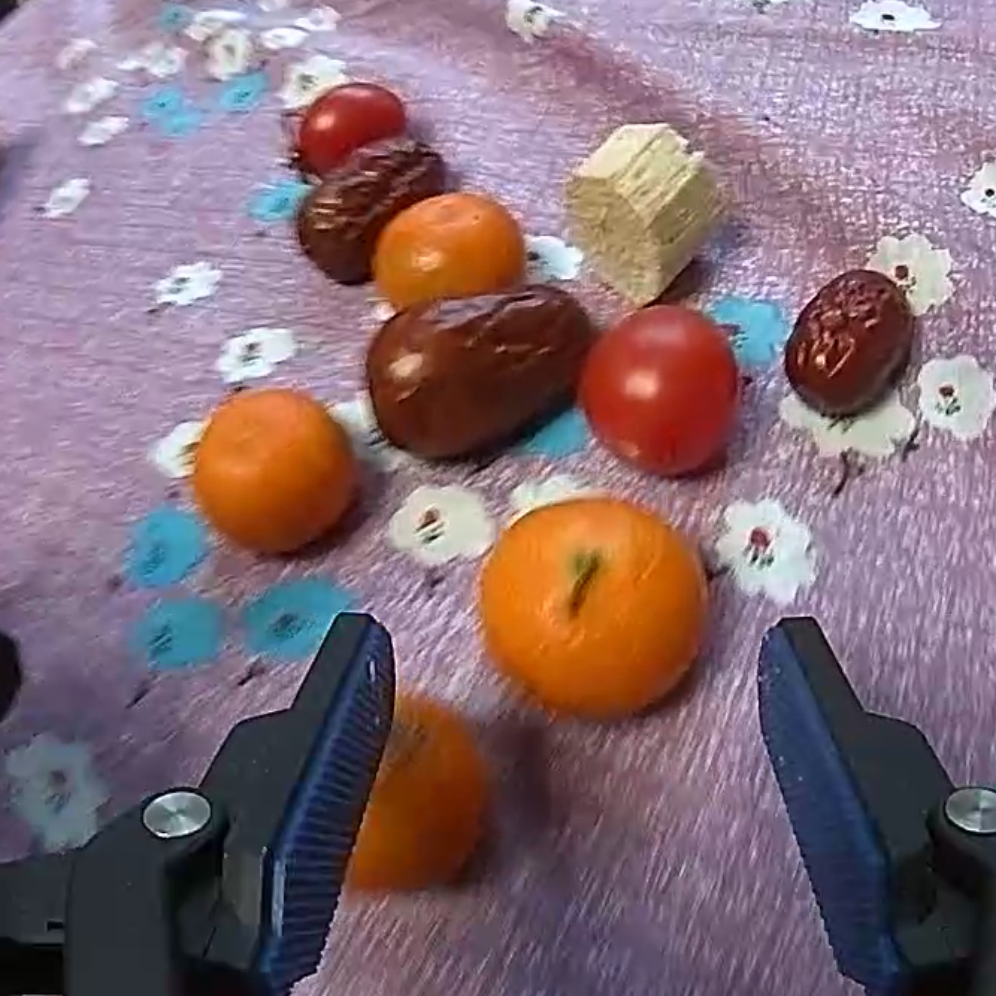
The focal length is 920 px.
Operator: How wide do my fingers need to spread to hold the big orange? In cm, please.
Robot: approx. 3.6 cm
Operator: Need the closer of the pale wooden block and the big orange to the camera.
Robot: the big orange
